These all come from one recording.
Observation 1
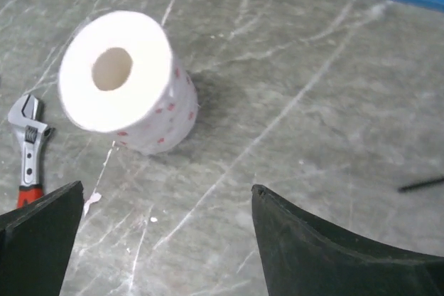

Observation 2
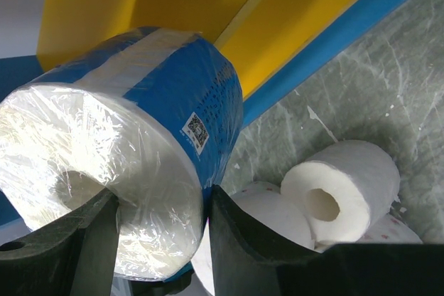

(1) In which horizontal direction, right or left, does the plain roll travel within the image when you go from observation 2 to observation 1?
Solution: left
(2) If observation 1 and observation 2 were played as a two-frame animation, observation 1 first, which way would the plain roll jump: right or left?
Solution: right
